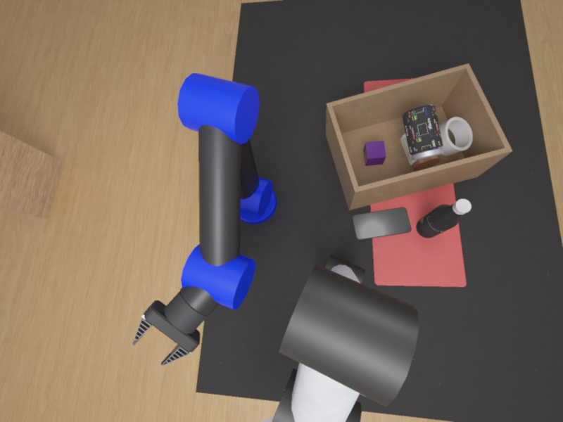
**Question:** Work out how far the bottle near (442,219) is from the camera's viewpoint.
**Answer:** The bottle near (442,219) sits about 70.6 centimeters away.

**Question:** Distance of the block near (374,152) from the lens?
**Answer:** Depth: 88.1 centimeters.

**Question:** Tell me the distance from the viewpoint to the phone near (381,224).
**Answer:** That's 87.2 centimeters.

**Question:** What is the direct line distance between the block near (374,152) and the phone near (381,224)?
**Answer:** My estimate is 20.7 centimeters.

**Question:** Please report the distance between the lens and point (317,234).
**Answer:** Around 89.7 centimeters.

